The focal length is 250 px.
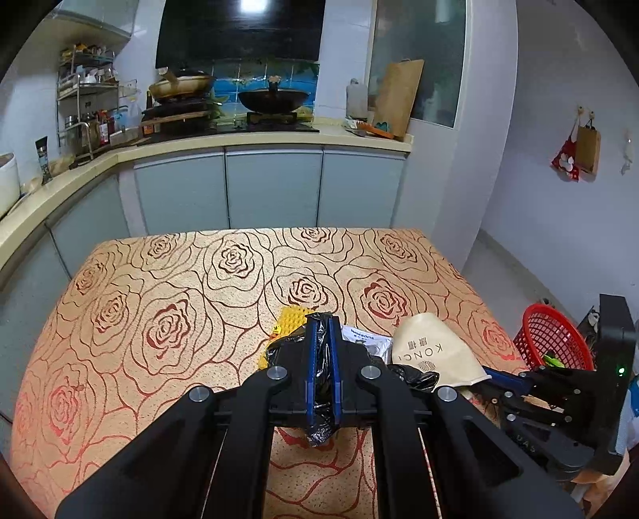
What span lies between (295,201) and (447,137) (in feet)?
2.084

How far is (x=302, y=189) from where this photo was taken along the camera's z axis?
0.923m

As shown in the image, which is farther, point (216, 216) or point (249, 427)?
point (216, 216)

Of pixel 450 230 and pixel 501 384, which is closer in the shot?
pixel 501 384

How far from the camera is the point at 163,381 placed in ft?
0.585

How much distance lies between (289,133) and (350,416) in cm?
89.4

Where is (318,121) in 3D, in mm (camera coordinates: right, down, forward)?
(-1, -831, 1248)

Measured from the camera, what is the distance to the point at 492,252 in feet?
6.018

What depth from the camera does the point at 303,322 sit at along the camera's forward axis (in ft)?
0.774

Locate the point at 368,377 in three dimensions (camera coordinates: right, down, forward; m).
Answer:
(0.016, 0.037, 0.074)

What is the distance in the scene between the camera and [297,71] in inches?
40.84

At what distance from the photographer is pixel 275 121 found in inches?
38.43

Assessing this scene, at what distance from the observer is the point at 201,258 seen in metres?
0.330

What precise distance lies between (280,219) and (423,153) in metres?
0.644

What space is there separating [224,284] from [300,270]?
10.2 centimetres

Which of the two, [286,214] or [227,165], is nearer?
[227,165]

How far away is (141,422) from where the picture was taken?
13.8 centimetres

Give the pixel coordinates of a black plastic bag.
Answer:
[320, 423]
